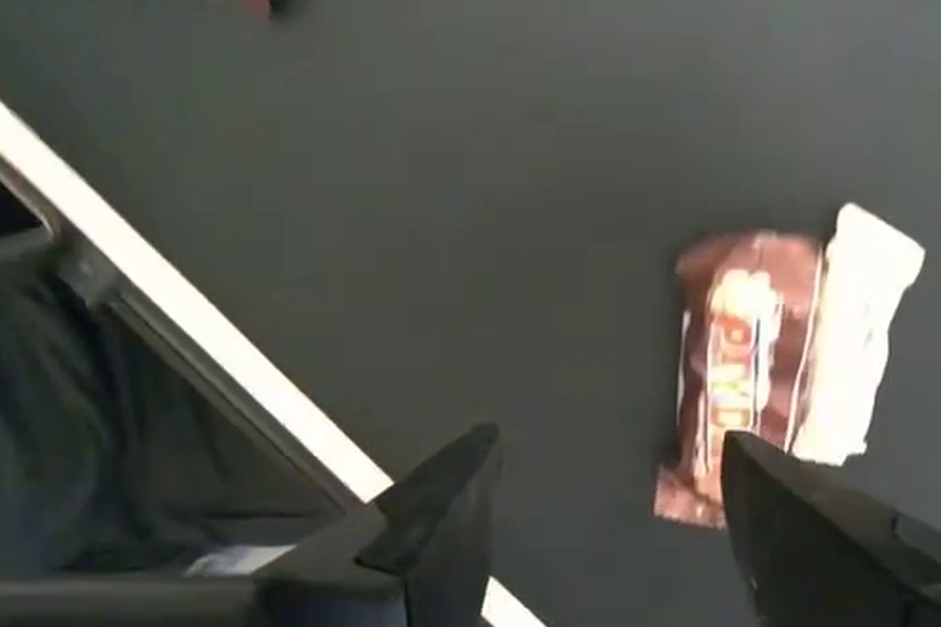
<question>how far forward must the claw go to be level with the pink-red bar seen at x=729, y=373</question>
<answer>2.8 in</answer>
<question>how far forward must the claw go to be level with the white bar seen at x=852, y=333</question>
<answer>2.6 in</answer>
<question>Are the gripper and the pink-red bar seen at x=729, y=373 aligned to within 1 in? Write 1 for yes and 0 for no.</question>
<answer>0</answer>
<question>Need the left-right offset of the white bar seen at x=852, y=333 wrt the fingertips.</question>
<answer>right: 2.8 in</answer>
